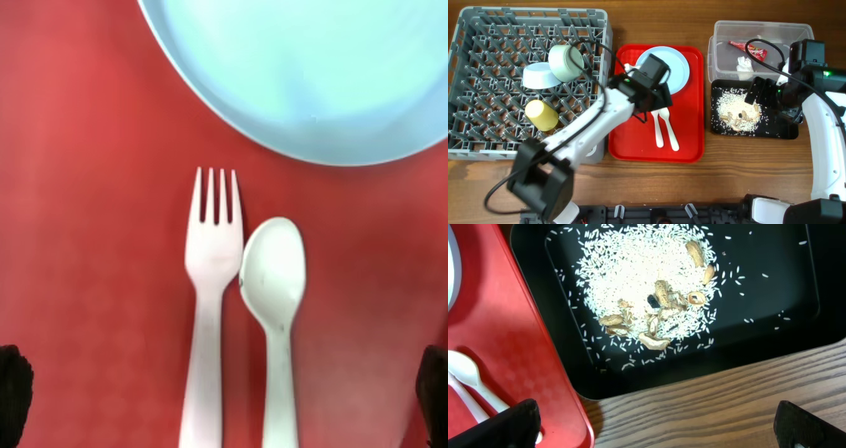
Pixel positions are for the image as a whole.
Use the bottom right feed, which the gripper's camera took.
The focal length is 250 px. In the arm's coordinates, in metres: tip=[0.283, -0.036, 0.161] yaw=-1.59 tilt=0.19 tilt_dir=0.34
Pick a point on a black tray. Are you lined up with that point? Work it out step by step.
Black tray: at (811, 284)
Where the gripper would land: (668, 317)
Offset right in the picture ≈ 0.137 m
Offset up in the picture ≈ 0.036 m
Picture right, in the arm's axes = (cos(yaw), sin(yaw)) = (cos(-1.59), sin(-1.59)) = (-0.019, -1.000)
Picture up, in the arm's axes = (-sin(yaw), cos(yaw)) = (1.000, -0.019)
Move = offset right × picture right + offset up × picture up = 0.137 × (-0.019, -1.000) + 0.036 × (1.000, -0.019) = (0.033, -0.138) m
Target = tip + move = (0.283, -0.036) + (0.033, -0.138) = (0.316, -0.174) m
Length of the move = √(0.033² + (-0.138)²) = 0.142 m
Lined up (within 0.02 m)? 0.142 ≥ 0.02, so no
